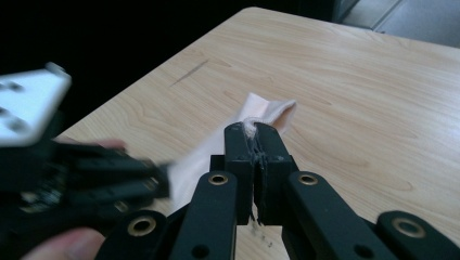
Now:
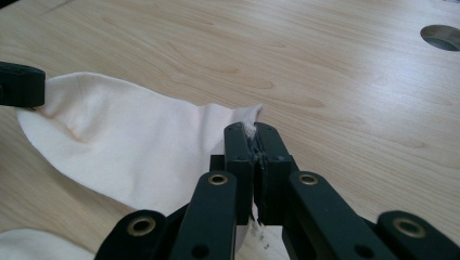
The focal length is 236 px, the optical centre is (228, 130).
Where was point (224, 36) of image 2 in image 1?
[346, 121]
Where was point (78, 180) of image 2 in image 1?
out of view
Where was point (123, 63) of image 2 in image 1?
hidden
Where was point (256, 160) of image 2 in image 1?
on the gripper
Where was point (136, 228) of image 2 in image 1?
on the gripper
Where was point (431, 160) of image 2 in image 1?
out of view
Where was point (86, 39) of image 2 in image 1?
[211, 114]
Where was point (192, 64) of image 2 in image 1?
[318, 153]
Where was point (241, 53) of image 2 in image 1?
[369, 144]
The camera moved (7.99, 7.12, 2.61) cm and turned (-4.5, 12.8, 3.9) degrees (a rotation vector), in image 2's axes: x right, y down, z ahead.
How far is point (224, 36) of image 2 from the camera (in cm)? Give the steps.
Same point in image 1: (346, 121)
Lens distortion: small
With the camera's turn undone = (346, 121) rotated by (4.5, -12.8, -3.9) degrees = (285, 98)
Disparity in y = 98 - 36 = 62 px
Pixels from centre = 98 - 130 = -32 px
Depth = (focal length * move down - pixels from centre * move ahead) / disparity = (236 * 7.12 - (-32) * 2.61) / 62 = (1680.32 - (-83.52)) / 62 = 1763.84 / 62 = 28.4 cm
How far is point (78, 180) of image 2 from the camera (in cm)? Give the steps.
Same point in image 1: out of view, so can't triangulate
Depth by eye: about 15.5 cm
